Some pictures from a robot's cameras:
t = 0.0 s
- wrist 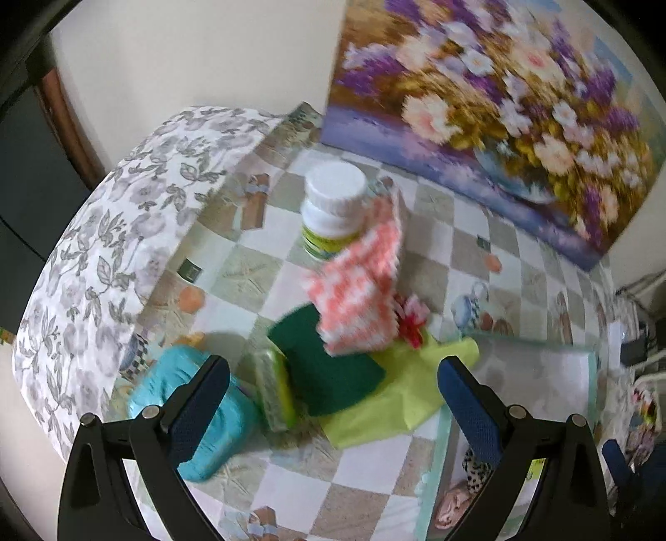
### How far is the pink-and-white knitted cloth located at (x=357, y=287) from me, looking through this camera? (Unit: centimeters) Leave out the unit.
19.6

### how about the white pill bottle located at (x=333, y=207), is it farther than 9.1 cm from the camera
yes

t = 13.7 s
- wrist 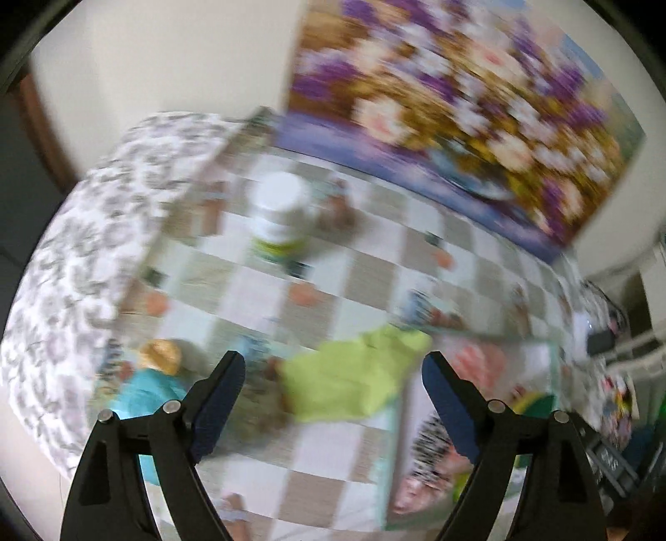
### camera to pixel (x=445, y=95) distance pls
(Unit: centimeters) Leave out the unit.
24.9

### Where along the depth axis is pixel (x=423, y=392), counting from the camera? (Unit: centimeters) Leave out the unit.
25.9

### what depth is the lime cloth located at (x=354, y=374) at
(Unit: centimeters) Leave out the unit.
25.6

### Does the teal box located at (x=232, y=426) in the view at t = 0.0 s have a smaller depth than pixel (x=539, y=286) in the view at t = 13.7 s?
yes

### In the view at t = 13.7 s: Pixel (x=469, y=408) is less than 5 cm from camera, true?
no

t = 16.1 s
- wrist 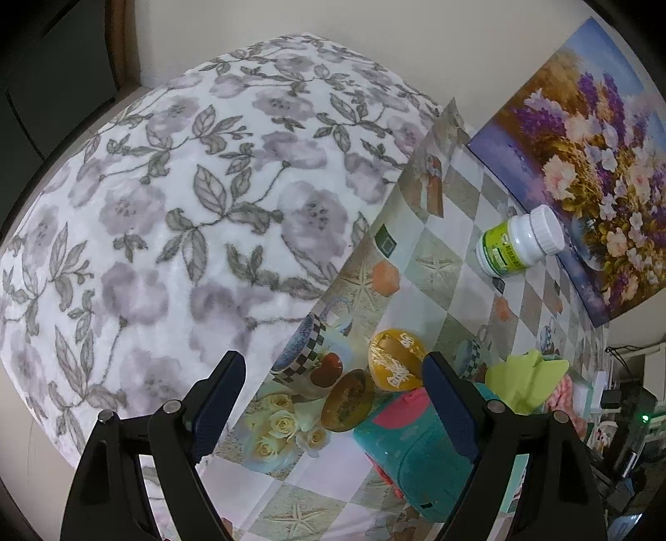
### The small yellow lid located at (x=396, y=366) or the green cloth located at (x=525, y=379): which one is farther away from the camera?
green cloth

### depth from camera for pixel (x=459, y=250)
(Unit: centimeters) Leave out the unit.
25.6

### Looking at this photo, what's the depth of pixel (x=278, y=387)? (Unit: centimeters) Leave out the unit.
15.8

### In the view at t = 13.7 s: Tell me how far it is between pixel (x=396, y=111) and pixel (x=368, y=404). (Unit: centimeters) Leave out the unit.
37.1

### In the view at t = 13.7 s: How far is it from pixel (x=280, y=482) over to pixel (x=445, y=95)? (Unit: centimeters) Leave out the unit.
50.6

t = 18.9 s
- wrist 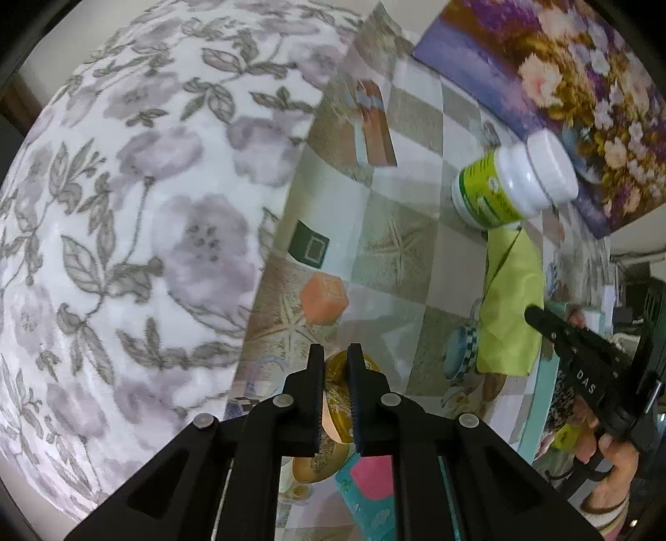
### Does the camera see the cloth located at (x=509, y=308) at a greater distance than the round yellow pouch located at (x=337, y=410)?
yes

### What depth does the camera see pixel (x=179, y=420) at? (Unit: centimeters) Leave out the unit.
12.0

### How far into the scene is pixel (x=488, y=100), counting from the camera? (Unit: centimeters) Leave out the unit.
22.1

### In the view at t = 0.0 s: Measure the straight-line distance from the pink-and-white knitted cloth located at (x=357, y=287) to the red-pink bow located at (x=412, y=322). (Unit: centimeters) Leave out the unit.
8.0

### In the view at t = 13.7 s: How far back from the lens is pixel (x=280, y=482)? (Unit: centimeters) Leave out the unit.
20.0

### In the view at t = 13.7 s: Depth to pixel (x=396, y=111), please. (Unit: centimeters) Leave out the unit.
28.9

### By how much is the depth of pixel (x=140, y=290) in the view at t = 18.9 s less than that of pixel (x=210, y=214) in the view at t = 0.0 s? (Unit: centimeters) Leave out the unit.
15.0

